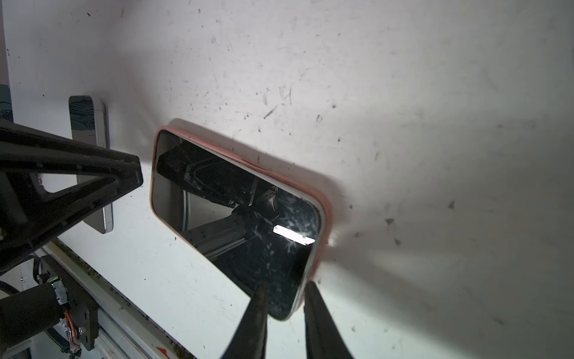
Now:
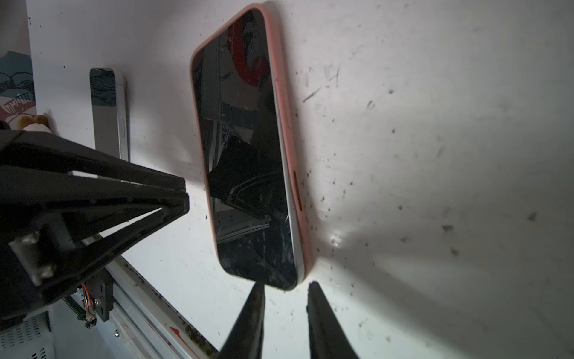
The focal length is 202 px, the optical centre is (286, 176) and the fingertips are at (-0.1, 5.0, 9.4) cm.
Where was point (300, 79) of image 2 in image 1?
[260, 98]
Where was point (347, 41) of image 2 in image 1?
[296, 65]
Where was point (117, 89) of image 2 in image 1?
[95, 114]
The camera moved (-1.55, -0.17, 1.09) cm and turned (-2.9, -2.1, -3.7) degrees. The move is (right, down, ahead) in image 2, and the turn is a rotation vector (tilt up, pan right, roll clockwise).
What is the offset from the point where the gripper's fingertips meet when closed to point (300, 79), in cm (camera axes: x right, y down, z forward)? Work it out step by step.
Same point in image 1: (260, 98)
Lens distortion: small
Corrected for the turn = (260, 98) rotated by (2.9, 2.1, 3.7) degrees = (273, 85)
Disparity in x = 273 - 300 = -27 px
Pixels from centre = 273 - 286 = -13 px
Depth = (focal length * move right - pixels from centre * move ahead) / disparity = (202 * (-1.55) - (-13) * 1.09) / (-27) = (-313.1 - (-14.17)) / (-27) = -298.93 / (-27) = 11.1 cm
Right of the camera: about 0.8 cm
Down from the camera: about -5.0 cm
Offset = (right, down, depth) - fingertips = (0.8, -5.0, 11.1) - (-0.1, 5.0, 9.4) = (0.9, -10.0, 1.7) cm
Would closing now pinch that exact spot? no
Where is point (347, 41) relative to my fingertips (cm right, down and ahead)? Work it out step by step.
Same point in image 1: (296, 65)
Lens distortion: small
Corrected for the turn = (296, 65) rotated by (2.9, 2.1, 3.7) degrees = (312, 52)
Disparity in x = 312 - 347 = -35 px
Pixels from centre = 312 - 286 = 26 px
Depth = (focal length * move right - pixels from centre * move ahead) / disparity = (202 * (-1.55) - 26 * 1.09) / (-35) = (-313.1 - 28.34) / (-35) = -341.44 / (-35) = 9.8 cm
Right of the camera: about 3.0 cm
Down from the camera: about -6.1 cm
Offset = (right, down, depth) - fingertips = (3.0, -6.1, 9.8) - (-0.1, 5.0, 9.4) = (3.1, -11.1, 0.4) cm
Would closing now pinch that exact spot? no
